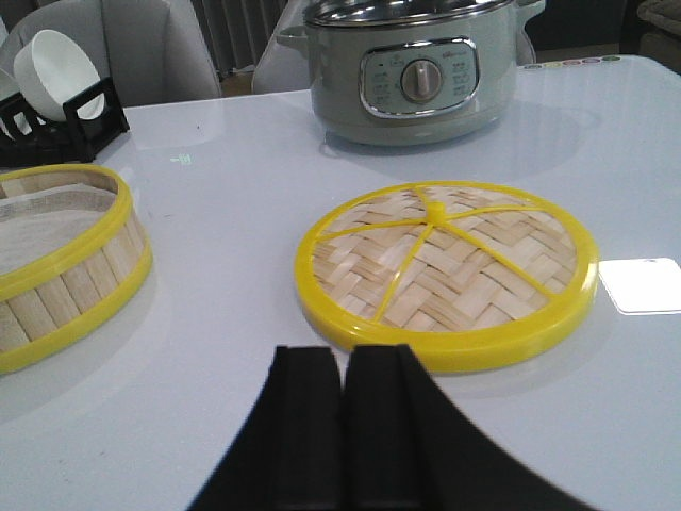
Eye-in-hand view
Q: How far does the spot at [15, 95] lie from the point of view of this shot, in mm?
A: About 720 mm.
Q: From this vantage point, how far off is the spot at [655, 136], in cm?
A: About 54.7 cm.
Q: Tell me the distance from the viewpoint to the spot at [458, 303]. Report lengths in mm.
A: About 325 mm.
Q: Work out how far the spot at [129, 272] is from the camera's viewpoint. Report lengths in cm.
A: About 41.7 cm.
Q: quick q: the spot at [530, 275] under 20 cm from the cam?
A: No.
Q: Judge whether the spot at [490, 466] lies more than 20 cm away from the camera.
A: No.
